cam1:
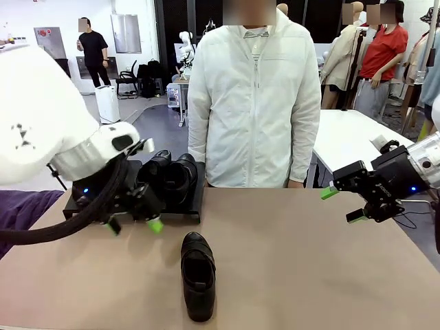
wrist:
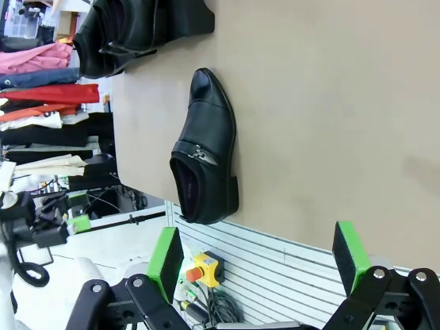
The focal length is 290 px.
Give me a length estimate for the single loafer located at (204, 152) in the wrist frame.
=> 274 mm.
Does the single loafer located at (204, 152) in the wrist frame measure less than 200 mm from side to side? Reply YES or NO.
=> YES.
